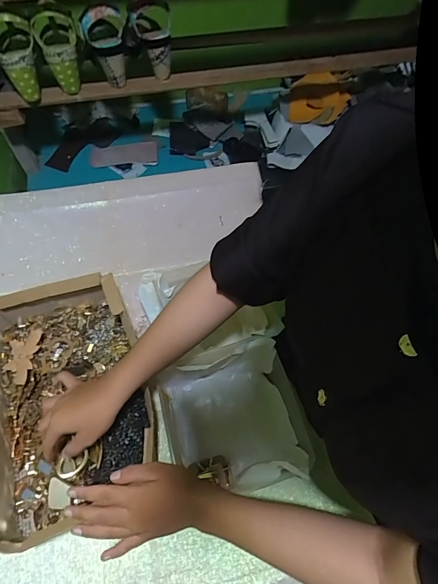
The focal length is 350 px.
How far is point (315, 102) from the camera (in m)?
1.000
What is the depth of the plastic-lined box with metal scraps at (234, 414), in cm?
54.1
